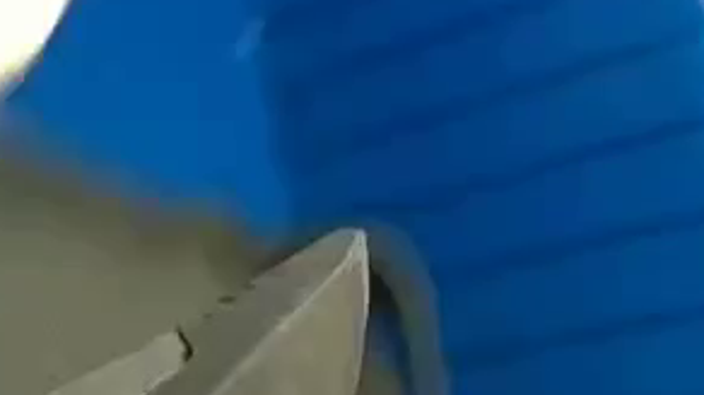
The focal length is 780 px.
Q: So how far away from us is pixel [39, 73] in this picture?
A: 10.5 inches.
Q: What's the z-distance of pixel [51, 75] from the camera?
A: 10.6 inches.
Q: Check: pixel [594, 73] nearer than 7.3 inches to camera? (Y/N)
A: N.
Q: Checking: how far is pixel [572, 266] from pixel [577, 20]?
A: 3.7 inches.
